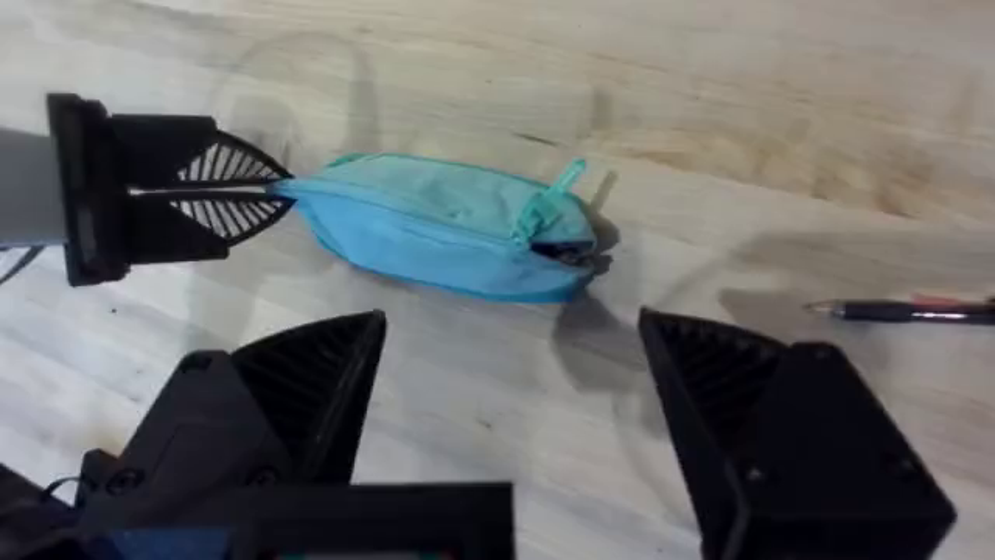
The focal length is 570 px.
Q: If you measured straight from the pen located at 851,310 to the bag located at 464,227 with a ruler, what would you get?
[1] 0.233 m
[2] 0.433 m
[3] 0.125 m
A: [1] 0.233 m
Q: Is the bag more than 0.1 m in width?
[1] No
[2] Yes
A: [1] No
Q: What distance separates the bag from the camera?
[1] 0.595 m
[2] 0.185 m
[3] 0.103 m
[4] 0.332 m
A: [4] 0.332 m
